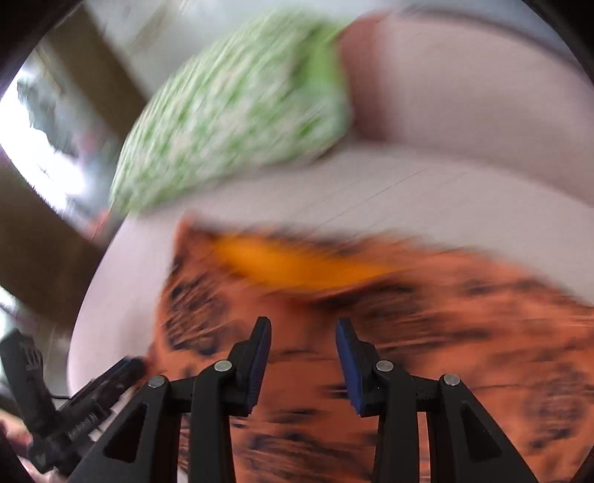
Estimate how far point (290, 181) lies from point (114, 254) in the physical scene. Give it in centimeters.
43.3
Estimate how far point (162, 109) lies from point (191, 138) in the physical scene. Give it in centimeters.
9.9
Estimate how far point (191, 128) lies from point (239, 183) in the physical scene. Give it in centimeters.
11.5
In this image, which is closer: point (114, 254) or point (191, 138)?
point (191, 138)
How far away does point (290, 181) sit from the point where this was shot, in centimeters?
28.7
